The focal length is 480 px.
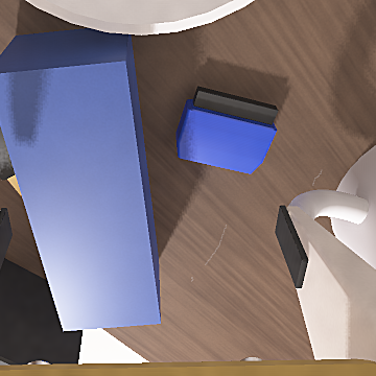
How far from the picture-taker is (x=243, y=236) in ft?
0.71

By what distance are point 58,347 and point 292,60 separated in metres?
0.15

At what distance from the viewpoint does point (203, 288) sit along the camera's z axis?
0.767ft

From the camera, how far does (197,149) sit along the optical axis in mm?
179

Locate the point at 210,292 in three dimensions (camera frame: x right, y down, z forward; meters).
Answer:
(0.011, 0.052, 0.236)

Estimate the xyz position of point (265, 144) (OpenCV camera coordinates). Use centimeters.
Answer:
(2.9, -1.6, 18.0)

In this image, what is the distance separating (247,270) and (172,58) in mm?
109

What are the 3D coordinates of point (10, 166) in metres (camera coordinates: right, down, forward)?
(-0.068, -0.008, 0.180)

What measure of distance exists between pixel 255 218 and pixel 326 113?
0.06 meters

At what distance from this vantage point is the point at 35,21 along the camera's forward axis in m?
0.16

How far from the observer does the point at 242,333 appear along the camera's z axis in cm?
25.5

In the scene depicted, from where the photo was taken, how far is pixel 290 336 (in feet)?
0.85

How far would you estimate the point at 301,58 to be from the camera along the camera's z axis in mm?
173

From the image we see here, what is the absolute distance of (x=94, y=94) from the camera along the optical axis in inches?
5.31

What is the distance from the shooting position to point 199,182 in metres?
0.20

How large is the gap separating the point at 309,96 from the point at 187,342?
14.5cm
